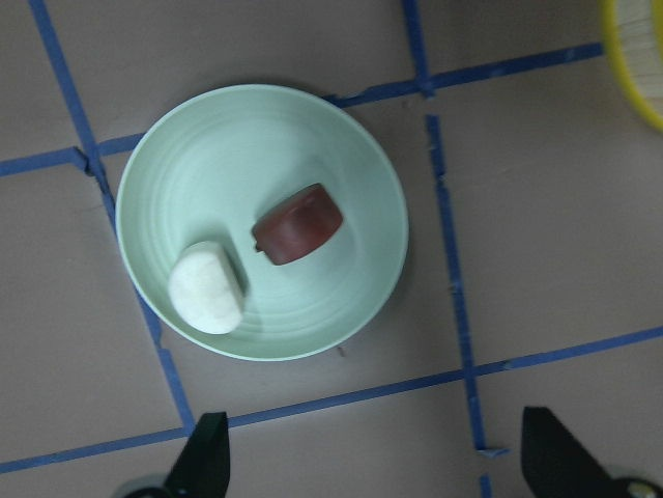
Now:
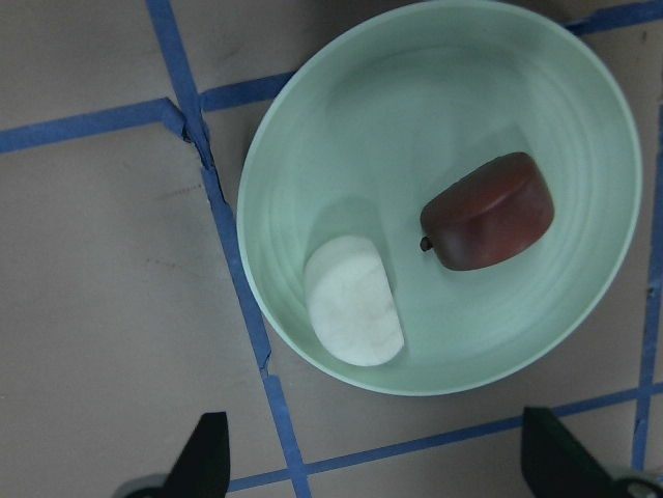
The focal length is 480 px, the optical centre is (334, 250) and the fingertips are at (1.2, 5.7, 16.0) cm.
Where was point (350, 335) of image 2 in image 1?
[198, 309]
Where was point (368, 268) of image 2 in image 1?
[206, 261]
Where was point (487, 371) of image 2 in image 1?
[316, 344]
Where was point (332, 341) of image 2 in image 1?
[186, 313]
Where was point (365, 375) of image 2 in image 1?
[222, 343]
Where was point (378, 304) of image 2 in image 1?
[216, 287]
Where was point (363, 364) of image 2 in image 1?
[212, 332]
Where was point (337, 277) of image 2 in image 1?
[184, 267]
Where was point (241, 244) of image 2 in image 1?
[121, 245]
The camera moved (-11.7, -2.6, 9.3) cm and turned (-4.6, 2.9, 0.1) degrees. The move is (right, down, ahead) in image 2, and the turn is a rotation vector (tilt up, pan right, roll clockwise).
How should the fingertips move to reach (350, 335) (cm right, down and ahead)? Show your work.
Match in image 1: (198, 309)
Lens distortion: small
Corrected for the turn = (198, 309) rotated by (4.6, -2.9, -0.1) degrees = (172, 271)
Shift in x = 172 - 350 = -178 px
Pixels from centre = 172 - 334 = -162 px
Depth = (focal length * move right - pixels from centre * move ahead) / shift = (480 * (-11.7) - (-162) * 9.3) / (-178) = (-5616 - (-1506.6)) / (-178) = -4109.4 / (-178) = 23.1 cm
Right of the camera = (x - centre x) * depth / focal length = (350 - 334) * 23.1 / 480 = 0.8 cm
Down from the camera = (y - centre y) * depth / focal length = (335 - 250) * 23.1 / 480 = 4.1 cm
From the fingertips = (right, down, depth) - fingertips = (0.8, 4.1, 23.1) - (1.2, 5.7, 16.0) = (-0.4, -1.6, 7.1) cm
Would closing now pinch that exact spot? no
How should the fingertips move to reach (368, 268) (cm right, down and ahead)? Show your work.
Match in image 1: (206, 261)
Lens distortion: small
Corrected for the turn = (206, 261) rotated by (4.6, -2.9, -0.1) degrees = (179, 223)
Shift in x = 179 - 368 = -189 px
Pixels from centre = 179 - 334 = -155 px
Depth = (focal length * move right - pixels from centre * move ahead) / shift = (480 * (-11.7) - (-155) * 9.3) / (-189) = (-5616 - (-1441.5)) / (-189) = -4174.5 / (-189) = 22.1 cm
Right of the camera = (x - centre x) * depth / focal length = (368 - 334) * 22.1 / 480 = 1.6 cm
Down from the camera = (y - centre y) * depth / focal length = (268 - 250) * 22.1 / 480 = 0.8 cm
From the fingertips = (right, down, depth) - fingertips = (1.6, 0.8, 22.1) - (1.2, 5.7, 16.0) = (0.4, -4.9, 6.1) cm
Would closing now pinch that exact spot? no
